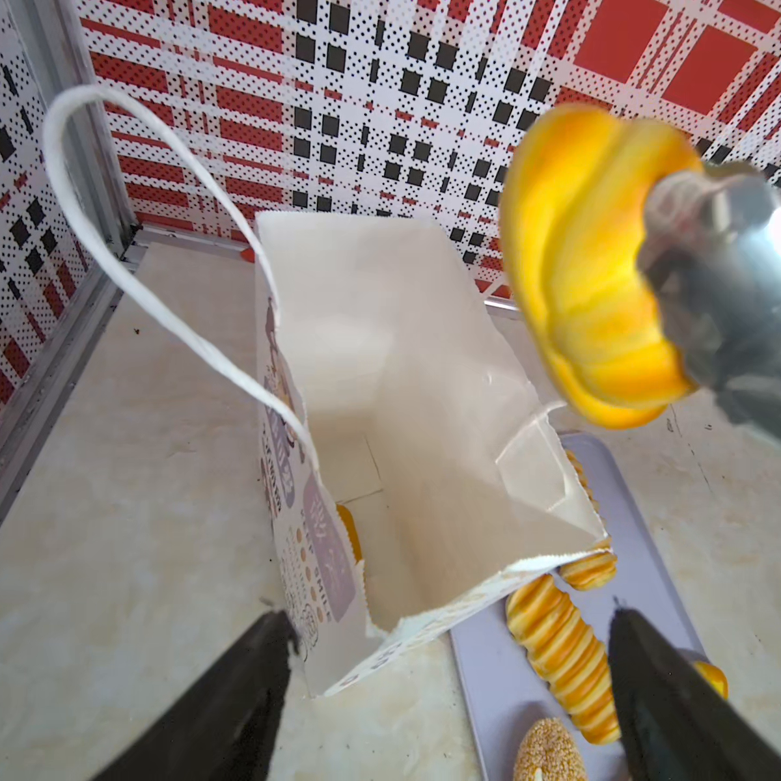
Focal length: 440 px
What lateral and vertical jog brings the TCP onto the line toward the tray at (507, 695) (meters)?
=> right: 0.055 and down: 0.323
The paper bag at (338, 343) closer than 0.1 m to the fingertips?
=> no
How far from the camera would you say the tray at (507, 695) is (meters)? Number only.
=> 0.396
